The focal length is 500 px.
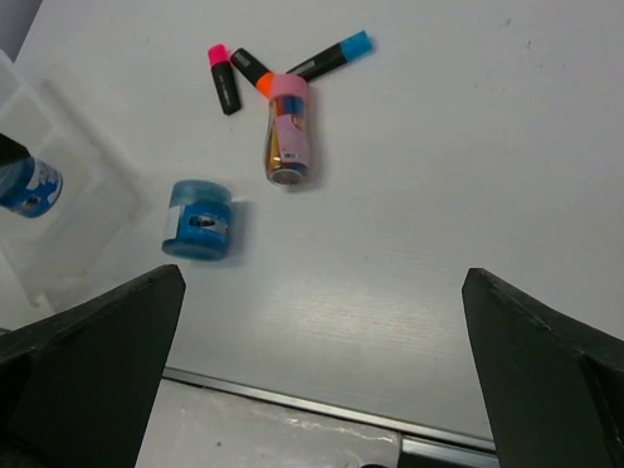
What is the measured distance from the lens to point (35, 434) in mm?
85

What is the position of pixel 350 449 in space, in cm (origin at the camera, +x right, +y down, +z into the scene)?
(3.3, 18.2, 42.2)

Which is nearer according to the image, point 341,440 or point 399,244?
point 341,440

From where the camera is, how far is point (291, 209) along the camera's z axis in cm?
52.6

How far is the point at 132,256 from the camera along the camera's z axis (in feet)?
1.966

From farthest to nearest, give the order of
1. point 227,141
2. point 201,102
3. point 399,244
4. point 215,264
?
point 201,102 → point 227,141 → point 215,264 → point 399,244

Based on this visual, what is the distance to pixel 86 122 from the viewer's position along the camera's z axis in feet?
2.357

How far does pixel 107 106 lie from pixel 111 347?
2.241 feet

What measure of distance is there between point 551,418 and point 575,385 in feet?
0.041

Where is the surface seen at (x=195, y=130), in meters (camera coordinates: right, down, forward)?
(-0.145, -0.131, 0.623)

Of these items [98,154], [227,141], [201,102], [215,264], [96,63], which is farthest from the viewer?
[96,63]

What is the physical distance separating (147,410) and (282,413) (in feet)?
1.138

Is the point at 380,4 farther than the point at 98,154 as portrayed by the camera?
No

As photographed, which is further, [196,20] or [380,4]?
[196,20]

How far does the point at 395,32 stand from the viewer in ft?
1.785

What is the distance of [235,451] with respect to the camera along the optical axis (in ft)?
1.518

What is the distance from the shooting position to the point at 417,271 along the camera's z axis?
448 millimetres

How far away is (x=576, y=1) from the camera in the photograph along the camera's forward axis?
46.4cm

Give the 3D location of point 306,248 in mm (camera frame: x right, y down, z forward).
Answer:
(-5, 14, 504)

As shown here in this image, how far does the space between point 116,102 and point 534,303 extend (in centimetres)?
71.1

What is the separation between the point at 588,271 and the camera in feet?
1.271

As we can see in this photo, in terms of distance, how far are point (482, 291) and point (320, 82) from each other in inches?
18.85

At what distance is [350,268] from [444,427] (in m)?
0.162
